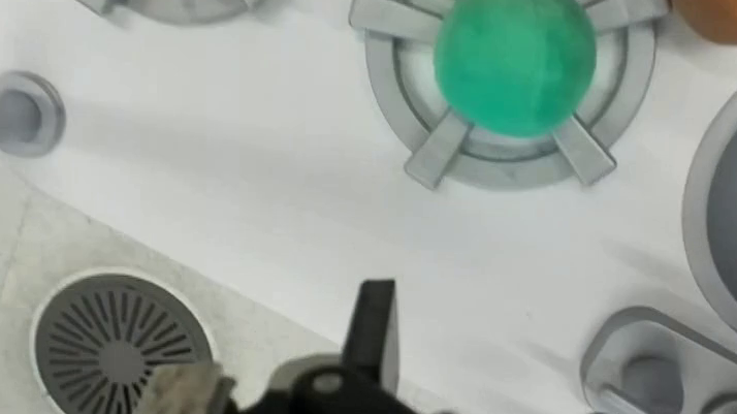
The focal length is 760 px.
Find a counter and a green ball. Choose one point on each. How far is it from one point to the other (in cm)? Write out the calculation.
Counter: at (255, 173), depth ≈ 39.9 cm
Green ball: at (515, 58), depth ≈ 29.8 cm
Gap in the image plane ≈ 13.7 cm
Depth gap = 39.9 − 29.8 = 10.1 cm
Straight-line distance = √(gap in the image plane² + depth gap²) = √(13.7² + 10.1²) = 17.0 cm
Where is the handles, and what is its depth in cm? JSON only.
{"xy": [652, 389], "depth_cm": 36.4}
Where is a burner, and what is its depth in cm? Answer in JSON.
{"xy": [513, 171], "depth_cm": 37.4}
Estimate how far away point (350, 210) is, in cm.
39.8
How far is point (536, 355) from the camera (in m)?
0.406
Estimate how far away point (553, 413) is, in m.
0.414
